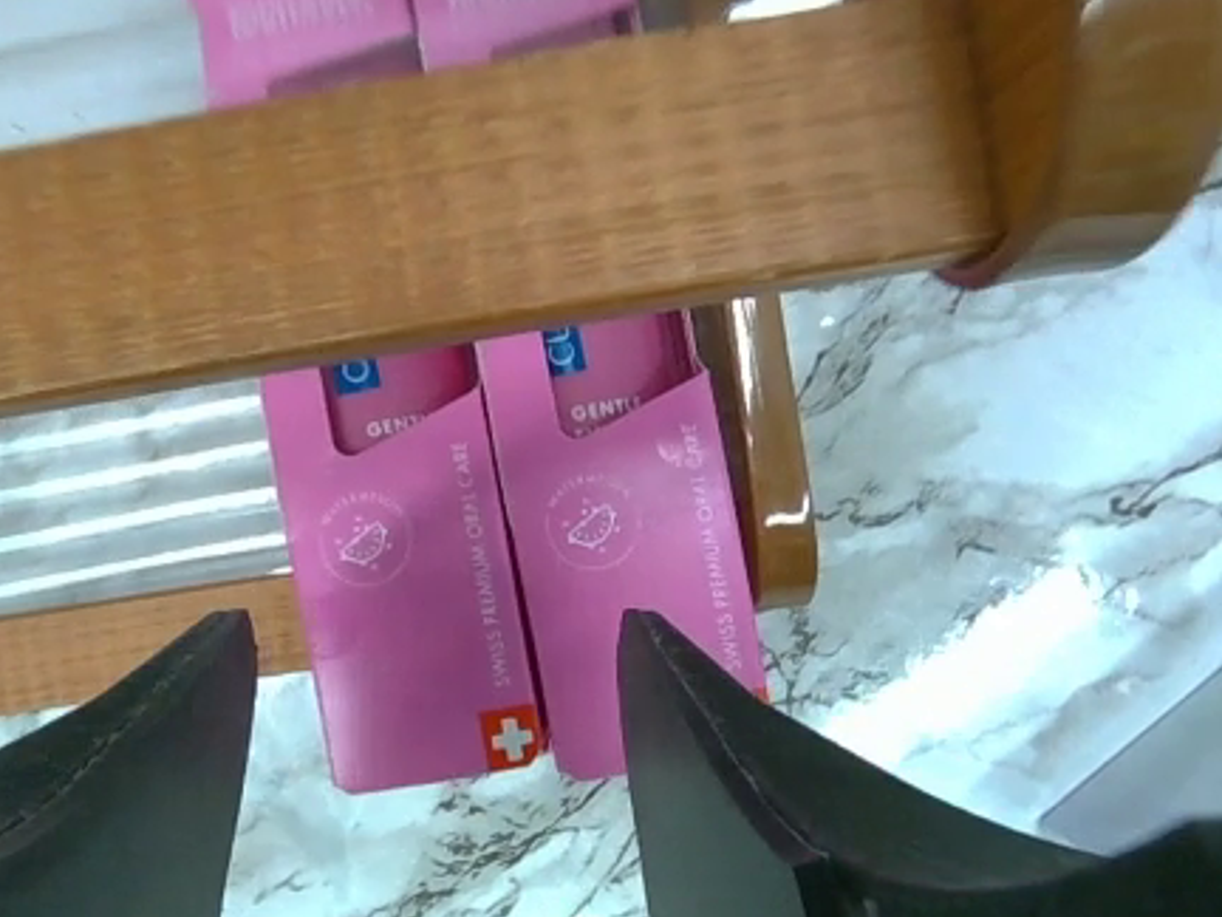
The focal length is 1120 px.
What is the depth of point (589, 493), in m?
0.183
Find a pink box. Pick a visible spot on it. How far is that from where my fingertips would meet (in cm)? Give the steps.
Where the fingertips would meet: at (431, 643), depth ≈ 14.9 cm
Pink box: at (623, 505), depth ≈ 18.3 cm
Forward = object depth − fingertip depth = 18.3 − 14.9 = 3.4 cm
Right of the fingertips ≈ 3.0 cm
Down from the fingertips ≈ -1.8 cm
Straight-line distance = √(forward² + right² + down²) = √(3.4² + 3.0² + (-1.8)²) = 4.9 cm
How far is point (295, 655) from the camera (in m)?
0.221
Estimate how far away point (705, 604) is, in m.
0.182
